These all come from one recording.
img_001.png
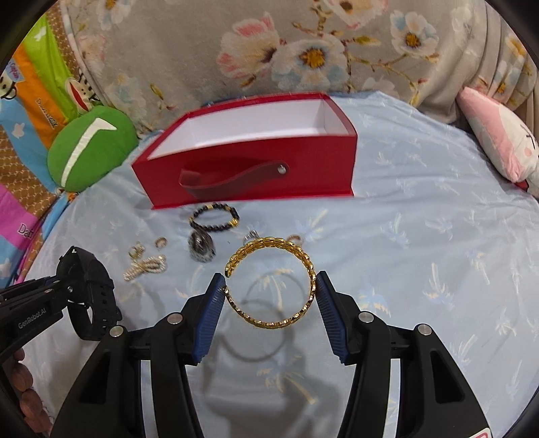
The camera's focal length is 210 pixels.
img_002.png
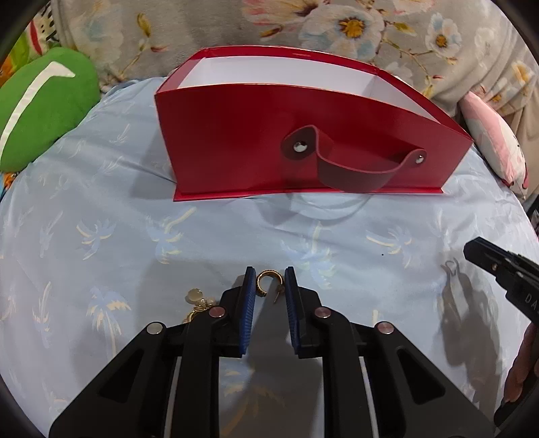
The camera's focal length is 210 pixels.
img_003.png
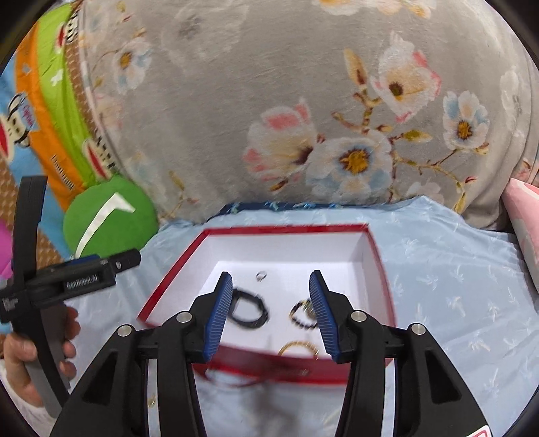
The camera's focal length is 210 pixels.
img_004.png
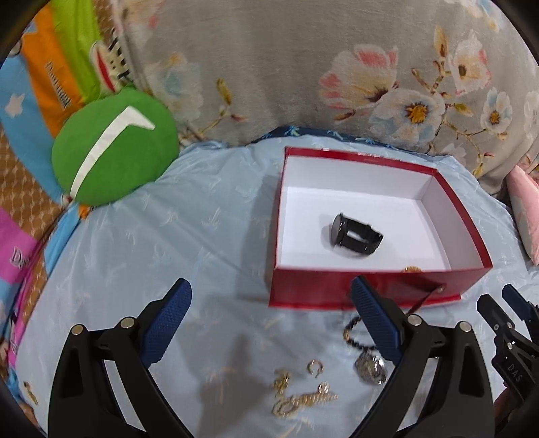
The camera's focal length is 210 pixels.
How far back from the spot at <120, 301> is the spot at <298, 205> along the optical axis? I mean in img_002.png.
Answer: 0.062 m
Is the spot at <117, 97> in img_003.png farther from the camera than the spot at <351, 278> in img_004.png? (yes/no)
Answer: Yes
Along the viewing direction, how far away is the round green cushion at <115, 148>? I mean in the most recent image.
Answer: 0.367 m
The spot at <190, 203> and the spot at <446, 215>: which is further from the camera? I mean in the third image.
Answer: The spot at <190, 203>
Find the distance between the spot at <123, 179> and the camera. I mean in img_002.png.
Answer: 0.173 m
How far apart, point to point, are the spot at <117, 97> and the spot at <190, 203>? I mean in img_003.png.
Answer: 0.414 m
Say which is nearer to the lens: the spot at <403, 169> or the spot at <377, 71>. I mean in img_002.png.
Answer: The spot at <403, 169>
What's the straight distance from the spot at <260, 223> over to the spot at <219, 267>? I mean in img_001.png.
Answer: 0.075 m
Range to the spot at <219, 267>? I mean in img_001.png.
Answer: 0.224 m
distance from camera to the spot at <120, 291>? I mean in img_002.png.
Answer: 0.110 m
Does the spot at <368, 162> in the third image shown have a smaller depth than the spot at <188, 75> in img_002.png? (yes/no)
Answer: No
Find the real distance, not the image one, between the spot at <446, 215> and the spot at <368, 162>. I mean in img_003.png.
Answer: 0.252 m
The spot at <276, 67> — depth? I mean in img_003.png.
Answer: 0.321 m
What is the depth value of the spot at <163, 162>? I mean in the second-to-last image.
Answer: 0.516 m
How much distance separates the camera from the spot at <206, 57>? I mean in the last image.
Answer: 0.337 m
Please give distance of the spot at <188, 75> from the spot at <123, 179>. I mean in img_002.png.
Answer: 0.129 m
